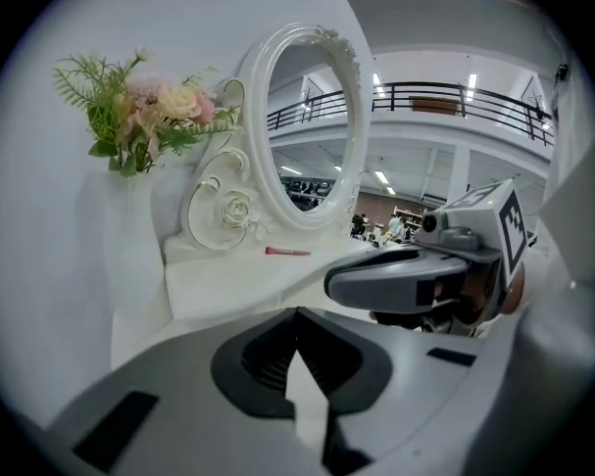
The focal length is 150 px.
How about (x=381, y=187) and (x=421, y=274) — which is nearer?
(x=421, y=274)

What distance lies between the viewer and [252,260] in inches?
11.54

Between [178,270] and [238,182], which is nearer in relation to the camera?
[178,270]

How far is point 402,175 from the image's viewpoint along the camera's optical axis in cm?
407.9

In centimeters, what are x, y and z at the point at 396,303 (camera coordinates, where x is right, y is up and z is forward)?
(6.5, -4.3, 8.3)

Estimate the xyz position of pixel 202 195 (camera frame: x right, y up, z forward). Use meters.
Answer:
(-0.153, 0.069, 0.208)

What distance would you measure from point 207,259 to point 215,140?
21.0cm

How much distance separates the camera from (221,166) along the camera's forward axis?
0.708ft

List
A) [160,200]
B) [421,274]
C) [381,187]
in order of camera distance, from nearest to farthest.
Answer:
[421,274] < [160,200] < [381,187]

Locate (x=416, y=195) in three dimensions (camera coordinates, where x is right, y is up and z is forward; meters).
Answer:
(4.290, 1.546, 4.436)

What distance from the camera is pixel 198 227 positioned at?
0.22m

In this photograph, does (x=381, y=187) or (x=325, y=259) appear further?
(x=381, y=187)

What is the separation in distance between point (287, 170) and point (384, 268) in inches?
176.04

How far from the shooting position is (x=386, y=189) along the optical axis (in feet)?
15.07

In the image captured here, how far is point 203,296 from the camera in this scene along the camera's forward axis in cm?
16.2

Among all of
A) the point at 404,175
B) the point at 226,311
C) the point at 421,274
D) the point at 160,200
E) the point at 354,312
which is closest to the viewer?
the point at 421,274

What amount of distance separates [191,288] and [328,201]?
1.685 ft

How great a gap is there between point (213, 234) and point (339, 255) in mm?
340

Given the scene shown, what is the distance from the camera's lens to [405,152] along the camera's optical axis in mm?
2741

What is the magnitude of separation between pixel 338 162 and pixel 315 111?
154.1cm

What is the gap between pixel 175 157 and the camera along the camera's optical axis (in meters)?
0.18

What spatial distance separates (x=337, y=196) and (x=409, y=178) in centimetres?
522.4

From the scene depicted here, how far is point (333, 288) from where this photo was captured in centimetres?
9.9
